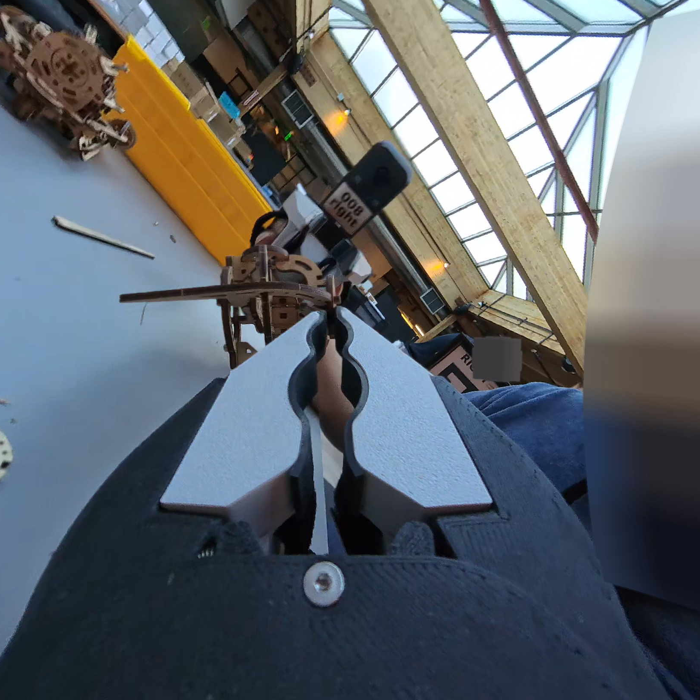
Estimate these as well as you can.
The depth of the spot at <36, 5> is 40.7 centimetres.
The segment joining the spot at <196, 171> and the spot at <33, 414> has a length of 43.0 centimetres.
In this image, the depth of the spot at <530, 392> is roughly 42.0 centimetres.
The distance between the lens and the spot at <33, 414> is 12.8 centimetres.
